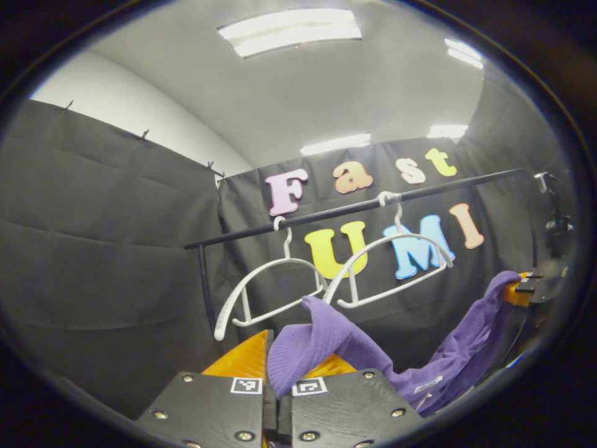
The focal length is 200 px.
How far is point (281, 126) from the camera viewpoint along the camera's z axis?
2.52m

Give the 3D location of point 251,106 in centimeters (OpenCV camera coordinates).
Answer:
(-52.9, -168.4, 203.4)

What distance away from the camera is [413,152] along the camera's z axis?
1145 mm

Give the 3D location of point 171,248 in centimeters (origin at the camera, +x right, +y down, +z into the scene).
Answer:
(-63.4, 14.2, 85.0)

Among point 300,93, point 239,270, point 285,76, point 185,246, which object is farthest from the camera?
point 300,93

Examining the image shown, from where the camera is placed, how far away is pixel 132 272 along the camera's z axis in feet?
1.94

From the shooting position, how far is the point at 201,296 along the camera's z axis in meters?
0.89

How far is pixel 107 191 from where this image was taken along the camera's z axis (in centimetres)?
56.8

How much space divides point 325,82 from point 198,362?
2.96 meters

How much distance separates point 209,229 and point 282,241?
1.567 ft

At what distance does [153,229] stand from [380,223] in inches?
47.61

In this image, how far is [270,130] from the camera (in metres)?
2.59

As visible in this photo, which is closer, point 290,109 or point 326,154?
point 326,154

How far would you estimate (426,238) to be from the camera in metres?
0.38

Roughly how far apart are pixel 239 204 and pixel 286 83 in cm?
177.6

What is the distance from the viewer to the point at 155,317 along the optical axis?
0.60m

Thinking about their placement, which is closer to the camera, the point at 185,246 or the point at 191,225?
the point at 185,246

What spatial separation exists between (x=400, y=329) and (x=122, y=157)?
1.73m

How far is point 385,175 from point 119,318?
5.344ft

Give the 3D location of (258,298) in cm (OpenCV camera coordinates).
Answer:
(-20.6, 45.9, 98.4)

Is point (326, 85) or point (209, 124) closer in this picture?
point (326, 85)

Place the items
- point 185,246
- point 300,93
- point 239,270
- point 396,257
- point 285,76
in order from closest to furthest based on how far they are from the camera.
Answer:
point 185,246, point 396,257, point 239,270, point 285,76, point 300,93

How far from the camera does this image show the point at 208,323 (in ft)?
2.75
